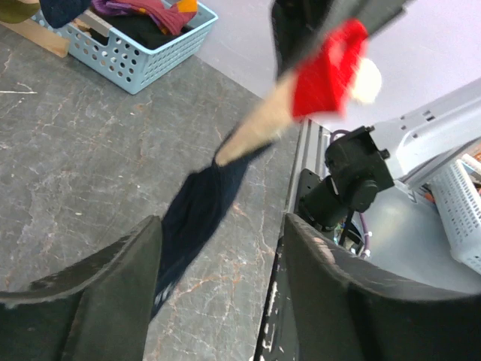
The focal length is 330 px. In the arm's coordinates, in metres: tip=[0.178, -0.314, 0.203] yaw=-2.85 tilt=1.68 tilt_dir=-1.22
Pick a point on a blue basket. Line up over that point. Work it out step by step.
Blue basket: pixel (131, 64)
Spot straight below the gripper: (126, 355)
Error right in the picture ≈ -0.085 m
Error up in the picture ≈ 0.352 m
Picture right, in the arm's axes = (cos(yaw), sin(yaw)) = (cos(-2.85), sin(-2.85)) = (-0.958, -0.287)
Picture up, in the arm's axes = (-sin(yaw), cos(yaw)) = (0.287, -0.958)
Move = error right × picture right + error up × picture up = -0.085 × (-0.958, -0.287) + 0.352 × (0.287, -0.958) = (0.182, -0.313) m
Goal = tip + move = (0.178, -0.314) + (0.182, -0.313) = (0.360, -0.627) m
Distance to move = √(0.182² + (-0.313)²) = 0.362 m
Lined up before the move (within 0.02 m)? 0.362 ≥ 0.02, so no
